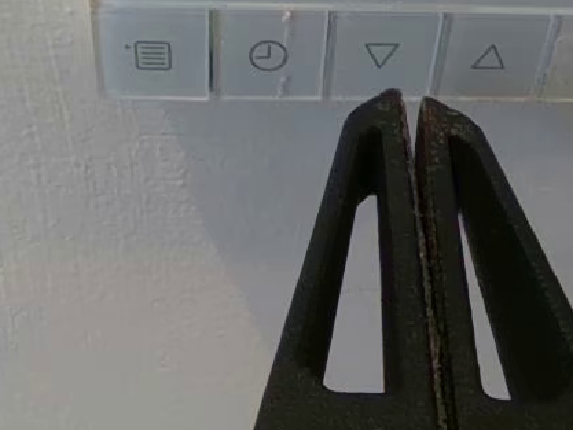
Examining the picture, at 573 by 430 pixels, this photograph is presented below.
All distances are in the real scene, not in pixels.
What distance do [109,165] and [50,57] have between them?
23 mm

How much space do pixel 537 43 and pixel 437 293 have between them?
5.0 centimetres

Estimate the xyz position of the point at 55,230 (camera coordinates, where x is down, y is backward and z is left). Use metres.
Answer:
(0.003, -0.166, 0.042)

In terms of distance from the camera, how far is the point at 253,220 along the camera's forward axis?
0.17 m

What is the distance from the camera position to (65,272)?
0.17 m

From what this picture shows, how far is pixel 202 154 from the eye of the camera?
6.17 inches

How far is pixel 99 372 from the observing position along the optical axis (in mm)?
190

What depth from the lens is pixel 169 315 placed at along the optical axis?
0.18 meters

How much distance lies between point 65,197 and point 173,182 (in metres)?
0.02

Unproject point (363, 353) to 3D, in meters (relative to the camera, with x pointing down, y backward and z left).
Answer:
(0.030, -0.196, -0.017)

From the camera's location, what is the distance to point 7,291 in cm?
17.4

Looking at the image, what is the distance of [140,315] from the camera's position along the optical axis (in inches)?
7.11

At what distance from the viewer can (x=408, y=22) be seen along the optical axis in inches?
4.83

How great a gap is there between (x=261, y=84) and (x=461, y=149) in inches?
1.24

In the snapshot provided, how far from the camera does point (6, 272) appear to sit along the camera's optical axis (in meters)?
0.17

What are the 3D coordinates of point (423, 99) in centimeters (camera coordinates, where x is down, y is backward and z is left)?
(-1.6, -12.3, -1.9)

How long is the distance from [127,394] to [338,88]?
0.10 m
